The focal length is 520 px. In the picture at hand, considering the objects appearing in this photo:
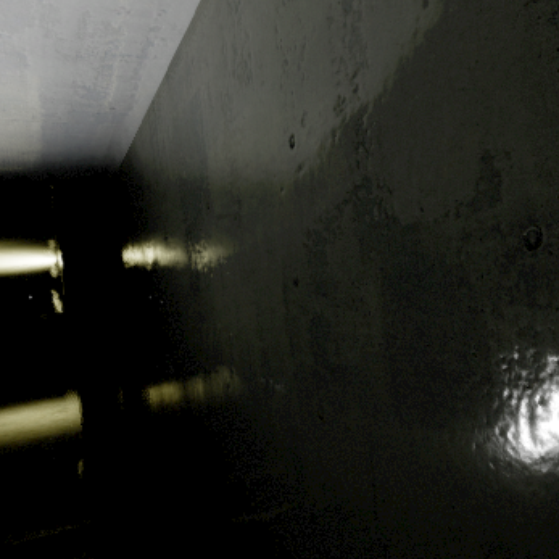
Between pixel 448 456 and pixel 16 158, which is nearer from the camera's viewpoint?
pixel 448 456

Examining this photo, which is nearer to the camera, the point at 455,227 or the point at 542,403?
the point at 542,403

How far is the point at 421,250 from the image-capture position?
1.27 metres

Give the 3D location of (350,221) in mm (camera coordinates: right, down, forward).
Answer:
(218, -168, 1561)

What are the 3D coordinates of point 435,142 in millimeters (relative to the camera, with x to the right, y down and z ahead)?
(365, -312, 1206)

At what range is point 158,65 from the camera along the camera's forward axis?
330 centimetres

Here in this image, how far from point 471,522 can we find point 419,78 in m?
1.07

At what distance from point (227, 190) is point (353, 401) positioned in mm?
1300

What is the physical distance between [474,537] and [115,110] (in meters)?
3.69

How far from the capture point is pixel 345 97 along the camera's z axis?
5.05 feet

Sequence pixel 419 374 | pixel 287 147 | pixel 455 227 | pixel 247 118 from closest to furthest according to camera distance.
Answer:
pixel 455 227, pixel 419 374, pixel 287 147, pixel 247 118

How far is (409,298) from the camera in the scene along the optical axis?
132cm

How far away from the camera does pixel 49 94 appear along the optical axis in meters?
3.58

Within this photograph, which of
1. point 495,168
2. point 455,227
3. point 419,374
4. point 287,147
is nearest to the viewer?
point 495,168

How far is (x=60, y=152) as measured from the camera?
4746 millimetres

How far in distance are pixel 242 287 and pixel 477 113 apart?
1535 millimetres

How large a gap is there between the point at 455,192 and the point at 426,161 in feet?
0.41

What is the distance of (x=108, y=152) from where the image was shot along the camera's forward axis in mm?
4861

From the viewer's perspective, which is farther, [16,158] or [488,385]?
[16,158]

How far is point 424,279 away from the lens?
4.16 ft

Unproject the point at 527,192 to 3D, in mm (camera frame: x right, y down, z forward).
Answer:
(479, -164, 982)

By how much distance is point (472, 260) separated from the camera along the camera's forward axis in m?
1.12

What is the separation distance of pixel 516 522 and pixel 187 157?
2.59 m
